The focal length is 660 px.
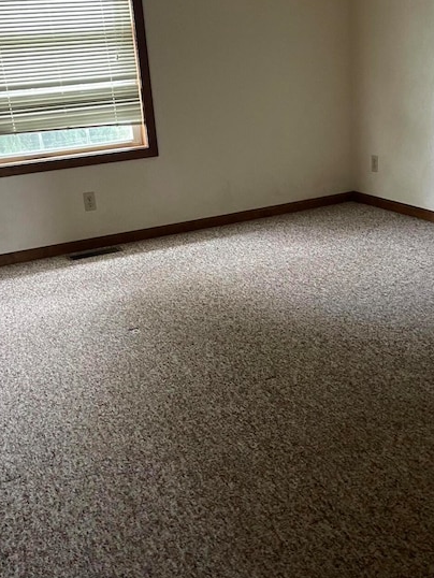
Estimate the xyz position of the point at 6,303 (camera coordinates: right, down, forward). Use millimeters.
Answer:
(-1070, 75, 3388)

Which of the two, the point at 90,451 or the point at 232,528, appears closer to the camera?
the point at 232,528

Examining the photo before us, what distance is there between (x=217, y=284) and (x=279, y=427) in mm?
1439

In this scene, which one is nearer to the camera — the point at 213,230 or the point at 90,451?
the point at 90,451

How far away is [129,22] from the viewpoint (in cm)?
401

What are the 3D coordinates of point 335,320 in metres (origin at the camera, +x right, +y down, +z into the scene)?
(0.51, 0.14, 2.79)

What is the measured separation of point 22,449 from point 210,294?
1.40 metres

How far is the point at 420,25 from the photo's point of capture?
3.93m

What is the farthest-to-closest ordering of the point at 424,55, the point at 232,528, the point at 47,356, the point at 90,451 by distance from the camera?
1. the point at 424,55
2. the point at 47,356
3. the point at 90,451
4. the point at 232,528

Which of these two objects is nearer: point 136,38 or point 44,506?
point 44,506

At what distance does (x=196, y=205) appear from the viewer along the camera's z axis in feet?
14.5

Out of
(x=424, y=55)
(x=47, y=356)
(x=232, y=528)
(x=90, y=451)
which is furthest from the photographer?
(x=424, y=55)

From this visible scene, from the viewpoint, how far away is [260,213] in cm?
461

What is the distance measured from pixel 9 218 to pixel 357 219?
222 centimetres

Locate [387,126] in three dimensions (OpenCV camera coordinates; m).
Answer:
(1.14, -1.09, 4.39)

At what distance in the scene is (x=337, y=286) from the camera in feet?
10.5

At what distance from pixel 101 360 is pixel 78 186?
178cm

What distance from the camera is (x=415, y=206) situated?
426 centimetres

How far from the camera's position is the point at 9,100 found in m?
3.86

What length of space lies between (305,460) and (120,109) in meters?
2.89

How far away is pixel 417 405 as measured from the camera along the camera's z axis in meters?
2.08

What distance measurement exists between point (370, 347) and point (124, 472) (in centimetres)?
110

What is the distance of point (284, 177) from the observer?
15.2 feet
